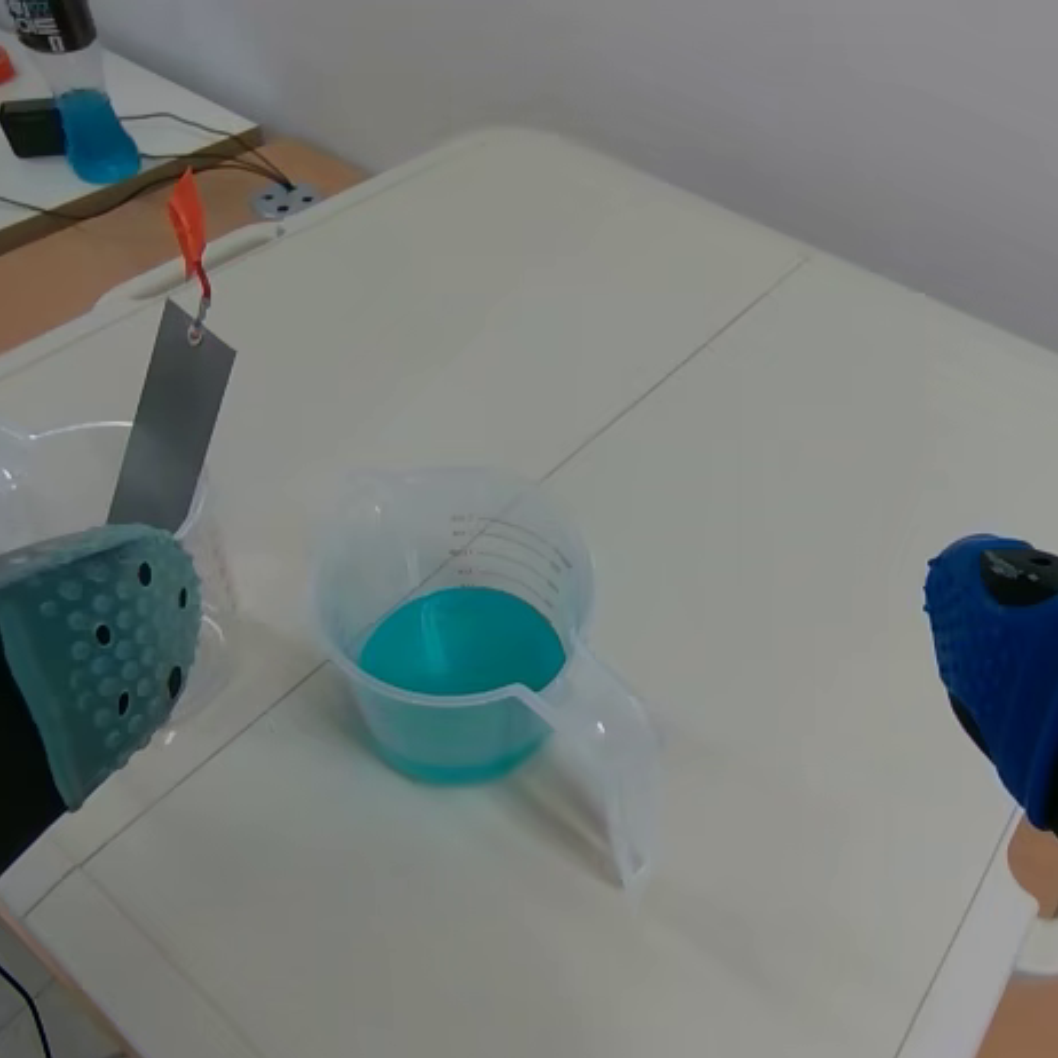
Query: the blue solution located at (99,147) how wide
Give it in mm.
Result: 56 mm
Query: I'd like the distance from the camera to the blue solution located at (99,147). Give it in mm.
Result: 935 mm
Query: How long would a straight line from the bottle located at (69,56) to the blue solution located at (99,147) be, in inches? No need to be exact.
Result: 4 in
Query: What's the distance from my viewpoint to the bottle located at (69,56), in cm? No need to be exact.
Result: 86 cm
